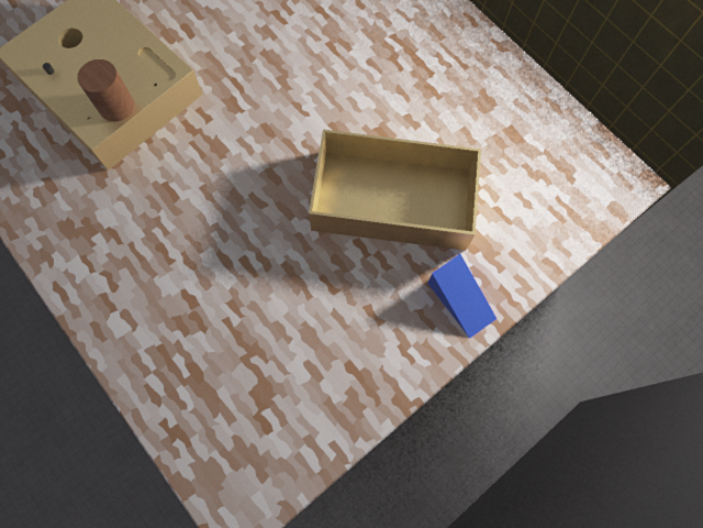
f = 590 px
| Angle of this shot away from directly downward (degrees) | 18° |
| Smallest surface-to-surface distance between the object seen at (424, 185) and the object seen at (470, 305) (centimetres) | 2.1 cm |
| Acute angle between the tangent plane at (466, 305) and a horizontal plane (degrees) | 26° |
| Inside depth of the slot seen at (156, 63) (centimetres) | 0.3 cm |
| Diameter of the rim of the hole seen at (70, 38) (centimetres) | 3.3 cm |
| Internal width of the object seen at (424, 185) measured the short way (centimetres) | 11.3 cm |
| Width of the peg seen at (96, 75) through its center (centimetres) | 4.7 cm |
